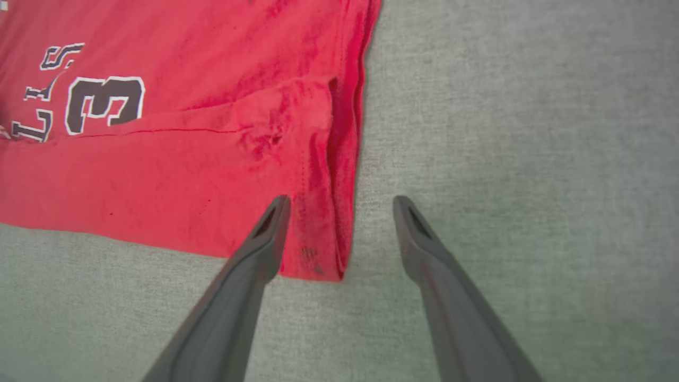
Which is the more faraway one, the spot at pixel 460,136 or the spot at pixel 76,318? the spot at pixel 76,318
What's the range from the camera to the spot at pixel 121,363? 15.8 cm
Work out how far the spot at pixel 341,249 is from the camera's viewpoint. 11.9 cm
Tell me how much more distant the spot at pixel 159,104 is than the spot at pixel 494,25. 4.3 cm
